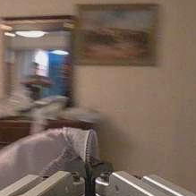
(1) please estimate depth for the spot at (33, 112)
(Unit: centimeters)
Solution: Approximately 322.6 cm
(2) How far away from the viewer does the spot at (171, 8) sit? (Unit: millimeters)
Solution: Approximately 3532 mm
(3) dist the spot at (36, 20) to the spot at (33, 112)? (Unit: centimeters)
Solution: Approximately 99.1 cm
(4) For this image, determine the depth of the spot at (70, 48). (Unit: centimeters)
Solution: Approximately 357.9 cm
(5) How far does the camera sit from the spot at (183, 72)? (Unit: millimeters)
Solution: Approximately 3570 mm
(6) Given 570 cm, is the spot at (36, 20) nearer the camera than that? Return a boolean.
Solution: True
